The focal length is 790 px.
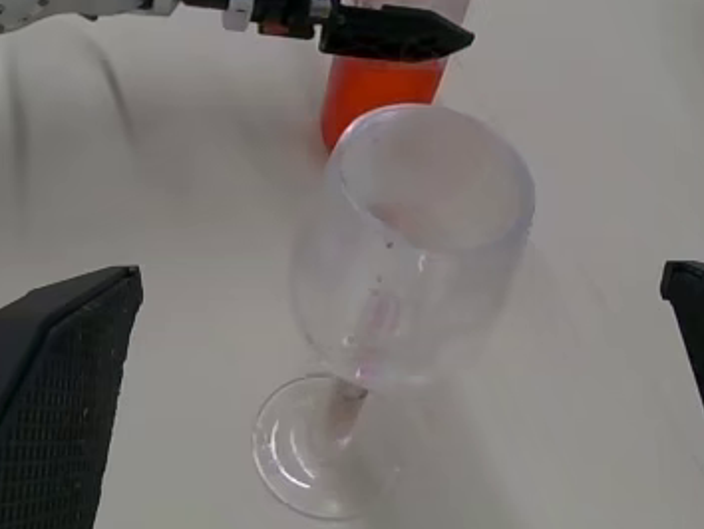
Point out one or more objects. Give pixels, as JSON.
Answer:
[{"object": "glass", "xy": [406, 237]}]

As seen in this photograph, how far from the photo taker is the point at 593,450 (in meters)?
0.373

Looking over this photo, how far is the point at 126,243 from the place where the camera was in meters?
0.390

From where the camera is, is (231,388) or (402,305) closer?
(402,305)

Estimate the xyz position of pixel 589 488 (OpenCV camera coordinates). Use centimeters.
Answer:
(10.6, 10.0, 36.0)

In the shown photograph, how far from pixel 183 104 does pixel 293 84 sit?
71 millimetres

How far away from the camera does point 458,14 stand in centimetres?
38.1

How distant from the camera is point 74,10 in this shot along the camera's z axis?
33.4 centimetres

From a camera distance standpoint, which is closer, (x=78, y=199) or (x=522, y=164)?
(x=522, y=164)

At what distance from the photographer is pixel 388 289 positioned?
0.218 metres

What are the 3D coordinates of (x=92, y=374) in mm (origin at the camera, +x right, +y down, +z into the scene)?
(-28, 12, 85)

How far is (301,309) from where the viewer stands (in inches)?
9.94

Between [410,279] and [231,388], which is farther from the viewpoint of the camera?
[231,388]

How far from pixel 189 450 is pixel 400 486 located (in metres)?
0.091

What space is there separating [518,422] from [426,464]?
5.2cm

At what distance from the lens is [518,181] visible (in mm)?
227

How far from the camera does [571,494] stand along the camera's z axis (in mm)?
357

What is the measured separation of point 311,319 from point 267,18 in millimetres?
173
